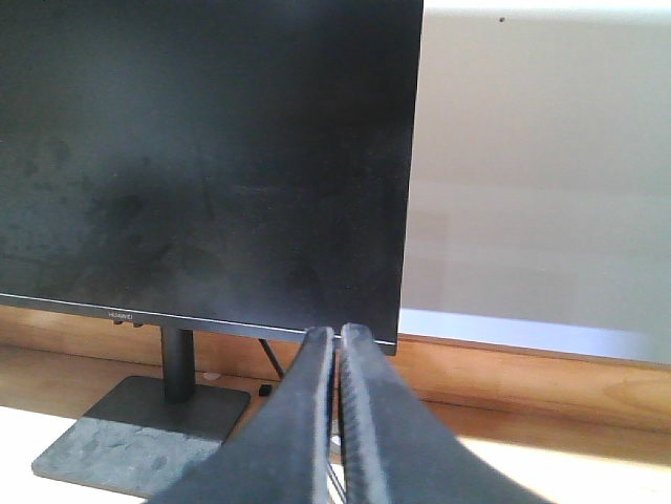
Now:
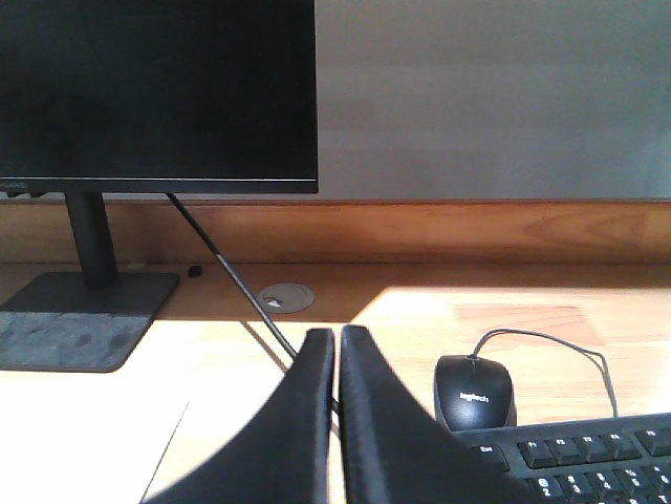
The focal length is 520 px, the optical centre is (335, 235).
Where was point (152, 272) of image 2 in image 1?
[226, 389]
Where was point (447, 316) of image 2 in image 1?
hidden
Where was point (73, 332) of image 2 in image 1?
[151, 452]
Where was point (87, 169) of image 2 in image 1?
[186, 308]
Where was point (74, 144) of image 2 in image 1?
[179, 286]
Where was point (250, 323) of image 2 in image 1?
hidden
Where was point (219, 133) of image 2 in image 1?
[308, 290]
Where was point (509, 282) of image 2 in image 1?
[584, 451]
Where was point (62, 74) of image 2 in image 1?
[178, 227]
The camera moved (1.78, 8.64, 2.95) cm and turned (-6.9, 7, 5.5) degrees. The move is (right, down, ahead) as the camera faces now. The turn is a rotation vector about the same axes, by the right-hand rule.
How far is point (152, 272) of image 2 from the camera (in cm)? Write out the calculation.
Match in image 1: (226, 389)
Lens distortion: small
Corrected for the turn = (226, 389) rotated by (6.9, -7, -5.5) degrees = (174, 339)
Shift in y = 339 − 272 = 67 px
Pixels from centre = 339 − 235 = 104 px
Depth = (focal length × move down − pixels from centre × move ahead) ÷ shift = (520 × 8.64 − 104 × 2.95) ÷ 67 = (4492.8 − 306.8) ÷ 67 = 4186 ÷ 67 = 62.5 cm
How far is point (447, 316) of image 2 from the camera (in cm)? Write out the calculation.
Match in image 1: hidden, so can't triangulate
Depth by eye ≈ 54.9 cm
